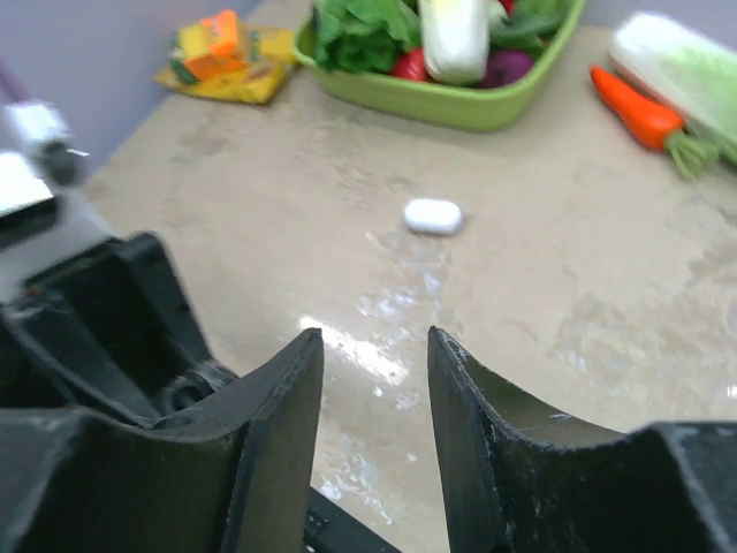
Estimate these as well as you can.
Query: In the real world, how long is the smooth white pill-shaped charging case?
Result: 6.5 centimeters
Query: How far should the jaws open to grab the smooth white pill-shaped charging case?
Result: 3.9 centimeters
